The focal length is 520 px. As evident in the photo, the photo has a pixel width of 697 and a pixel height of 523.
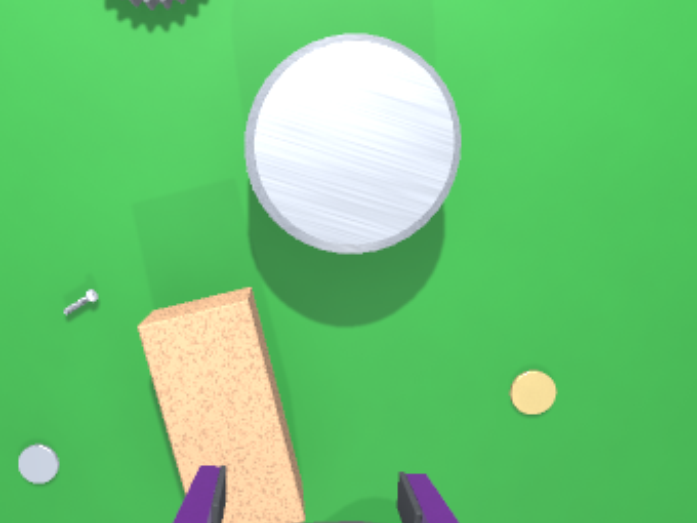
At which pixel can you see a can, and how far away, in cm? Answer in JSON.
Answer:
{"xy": [353, 144], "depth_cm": 20.1}

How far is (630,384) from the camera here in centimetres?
27.0

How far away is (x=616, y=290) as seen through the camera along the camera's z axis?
0.862 ft

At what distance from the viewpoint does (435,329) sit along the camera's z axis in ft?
0.83

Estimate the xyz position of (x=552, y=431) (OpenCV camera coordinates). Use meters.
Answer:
(0.095, 0.081, 0.269)

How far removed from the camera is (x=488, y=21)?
0.778ft

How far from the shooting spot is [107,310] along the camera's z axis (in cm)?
23.0

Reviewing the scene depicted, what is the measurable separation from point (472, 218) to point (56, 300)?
0.646 ft

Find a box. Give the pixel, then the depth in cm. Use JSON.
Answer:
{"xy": [226, 407], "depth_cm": 21.3}

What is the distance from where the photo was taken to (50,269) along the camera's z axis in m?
0.22

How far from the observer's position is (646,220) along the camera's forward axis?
0.26 metres

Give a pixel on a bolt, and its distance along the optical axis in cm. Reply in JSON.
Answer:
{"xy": [80, 302], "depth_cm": 22.4}

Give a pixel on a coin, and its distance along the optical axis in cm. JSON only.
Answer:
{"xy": [534, 392], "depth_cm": 26.2}

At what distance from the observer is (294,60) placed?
0.639 feet

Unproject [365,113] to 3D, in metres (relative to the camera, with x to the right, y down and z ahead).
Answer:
(0.005, -0.057, 0.200)
